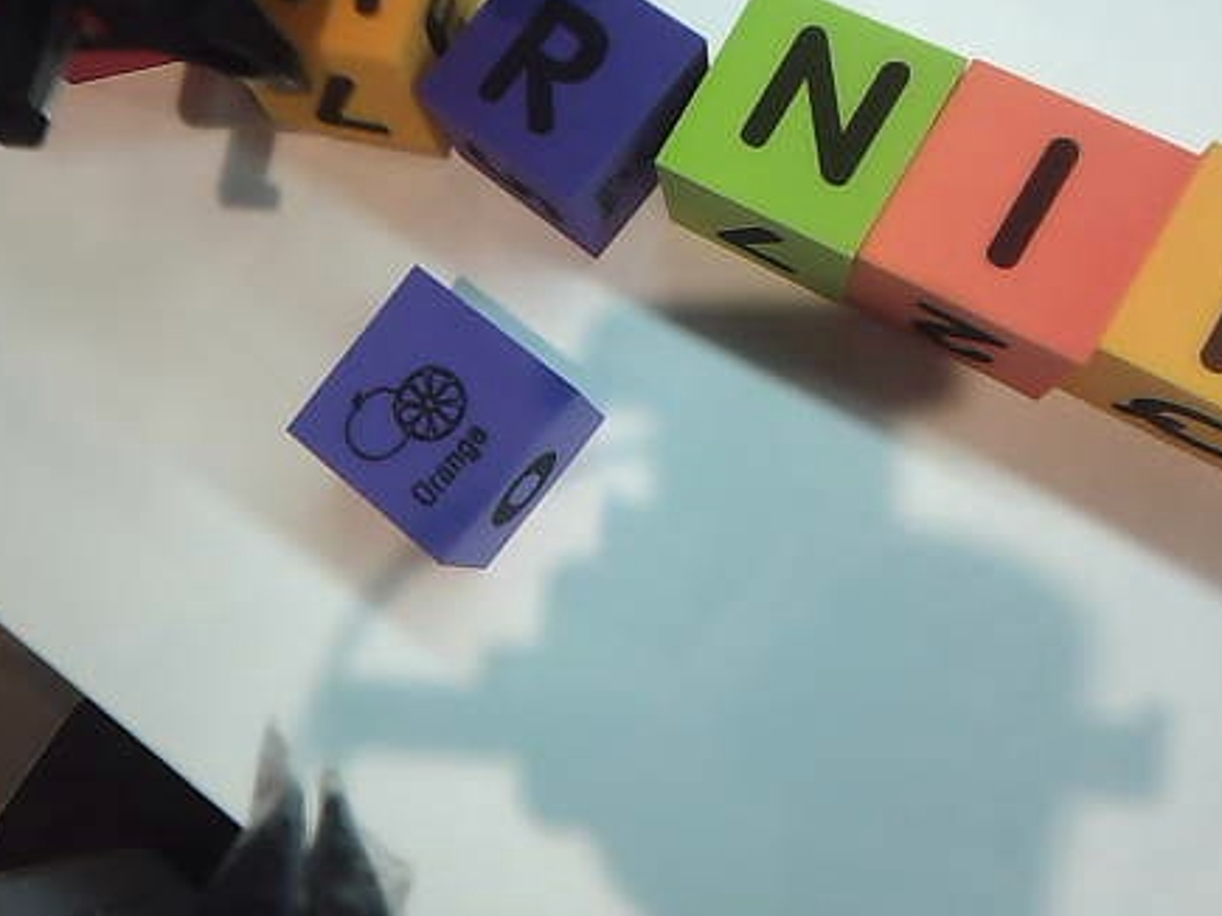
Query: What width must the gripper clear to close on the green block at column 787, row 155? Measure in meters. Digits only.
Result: 0.050
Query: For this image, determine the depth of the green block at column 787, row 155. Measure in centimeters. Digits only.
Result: 29.6
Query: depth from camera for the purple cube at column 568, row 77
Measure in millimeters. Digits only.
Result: 313
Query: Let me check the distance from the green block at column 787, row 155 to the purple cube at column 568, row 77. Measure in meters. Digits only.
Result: 0.056
